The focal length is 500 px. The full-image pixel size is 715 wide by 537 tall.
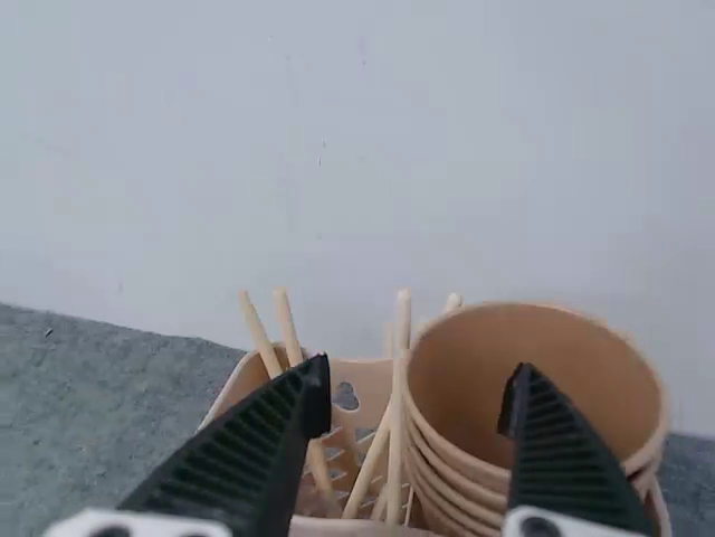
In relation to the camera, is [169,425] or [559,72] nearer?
[559,72]

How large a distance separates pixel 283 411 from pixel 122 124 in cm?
33.3

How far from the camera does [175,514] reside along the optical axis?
0.245ft

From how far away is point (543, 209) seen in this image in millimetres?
310

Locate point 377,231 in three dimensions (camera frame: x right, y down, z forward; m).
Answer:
(0.006, -0.028, 0.354)

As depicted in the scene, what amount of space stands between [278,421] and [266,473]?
0.015 m

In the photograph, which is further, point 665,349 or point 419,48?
point 665,349

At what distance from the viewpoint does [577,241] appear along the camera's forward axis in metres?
0.315

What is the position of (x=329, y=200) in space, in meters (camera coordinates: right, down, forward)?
(-0.027, -0.048, 0.351)

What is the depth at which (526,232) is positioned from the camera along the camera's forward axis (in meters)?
0.321

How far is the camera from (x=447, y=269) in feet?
1.160

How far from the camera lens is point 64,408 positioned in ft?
1.312

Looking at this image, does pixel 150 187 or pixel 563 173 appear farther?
pixel 150 187

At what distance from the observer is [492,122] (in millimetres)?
289

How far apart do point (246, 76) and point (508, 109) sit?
16.3 cm

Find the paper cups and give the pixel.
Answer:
(469,386)

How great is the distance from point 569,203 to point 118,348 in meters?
0.389

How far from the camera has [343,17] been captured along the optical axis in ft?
0.923
